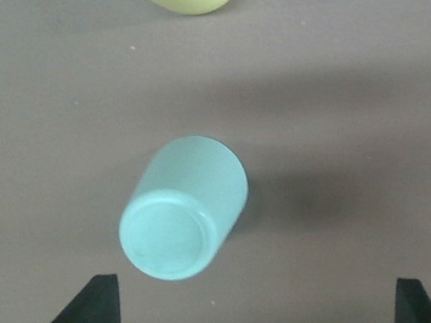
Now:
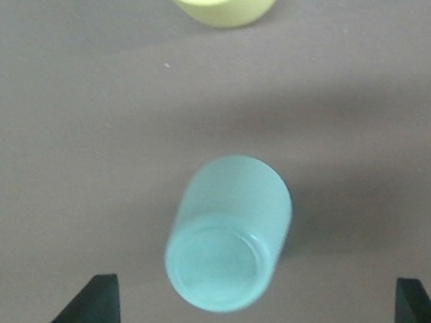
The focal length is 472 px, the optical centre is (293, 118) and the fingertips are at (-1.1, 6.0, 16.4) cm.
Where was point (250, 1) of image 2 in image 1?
out of view
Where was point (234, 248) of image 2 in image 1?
[183, 223]
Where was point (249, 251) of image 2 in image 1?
[196, 226]
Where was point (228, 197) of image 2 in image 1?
[183, 175]
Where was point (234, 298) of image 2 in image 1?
[182, 268]
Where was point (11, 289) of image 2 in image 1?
out of view
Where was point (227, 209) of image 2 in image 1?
[180, 187]
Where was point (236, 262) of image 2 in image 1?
[184, 236]
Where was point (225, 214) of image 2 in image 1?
[177, 191]
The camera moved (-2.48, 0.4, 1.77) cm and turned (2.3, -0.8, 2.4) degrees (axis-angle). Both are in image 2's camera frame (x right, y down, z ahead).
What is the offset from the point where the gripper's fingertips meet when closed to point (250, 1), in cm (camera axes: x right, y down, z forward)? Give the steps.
Match in image 1: out of view, so can't triangulate
Estimated depth ≈ 25.2 cm
Right of the camera = (x − centre x) × depth ÷ focal length = (250 − 293) × 25.2 ÷ 472 = -2.3 cm
Down from the camera = (y − centre y) × depth ÷ focal length = (1 − 118) × 25.2 ÷ 472 = -6.2 cm
From the fingertips = (right, down, depth) − fingertips = (-2.3, -6.2, 25.2) − (-1.1, 6.0, 16.4) = (-1.2, -12.2, 8.8) cm
Between the fingers? no
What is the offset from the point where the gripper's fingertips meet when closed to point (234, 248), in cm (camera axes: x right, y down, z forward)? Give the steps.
Match in image 1: (183, 223)
Lens distortion: small
Corrected for the turn = (183, 223) rotated by (-2.3, 0.8, -2.4) degrees = (194, 247)
Shift in x = 194 − 234 = -40 px
Pixels from centre = 194 − 293 = -99 px
Depth = (focal length × move right − pixels from centre × move ahead) ÷ shift = (472 × (-2.48) − (-99) × 1.77) ÷ (-40) = (-1170.56 − (-175.23)) ÷ (-40) = -995.33 ÷ (-40) = 24.9 cm
Right of the camera = (x − centre x) × depth ÷ focal length = (234 − 293) × 24.9 ÷ 472 = -3.1 cm
Down from the camera = (y − centre y) × depth ÷ focal length = (248 − 118) × 24.9 ÷ 472 = 6.9 cm
From the fingertips = (right, down, depth) − fingertips = (-3.1, 6.9, 24.9) − (-1.1, 6.0, 16.4) = (-2.0, 0.9, 8.5) cm
Between the fingers? no
